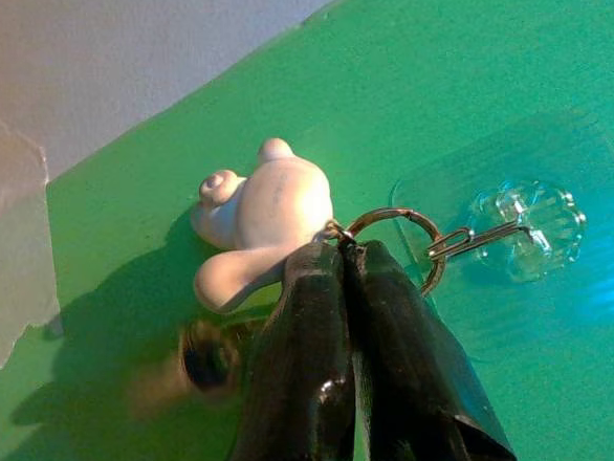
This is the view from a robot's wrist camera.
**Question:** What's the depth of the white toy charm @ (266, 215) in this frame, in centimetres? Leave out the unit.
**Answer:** 10.8

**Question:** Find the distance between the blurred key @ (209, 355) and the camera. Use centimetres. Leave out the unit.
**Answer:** 12.7

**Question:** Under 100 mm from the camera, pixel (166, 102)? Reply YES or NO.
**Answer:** NO

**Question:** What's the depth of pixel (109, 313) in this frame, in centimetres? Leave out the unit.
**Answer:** 15.0

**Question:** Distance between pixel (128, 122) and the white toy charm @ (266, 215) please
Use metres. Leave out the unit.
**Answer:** 0.098

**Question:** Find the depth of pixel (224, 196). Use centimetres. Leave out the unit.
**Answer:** 12.2

